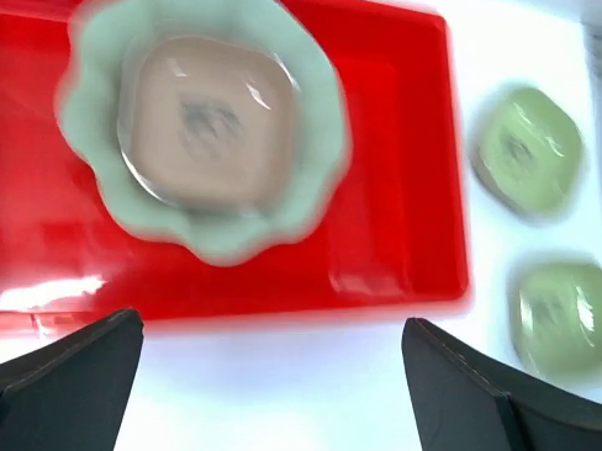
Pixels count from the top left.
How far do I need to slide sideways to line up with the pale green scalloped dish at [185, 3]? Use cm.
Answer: left by 7.9 centimetres
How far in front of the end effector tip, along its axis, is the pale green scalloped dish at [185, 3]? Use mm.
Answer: about 327 millimetres
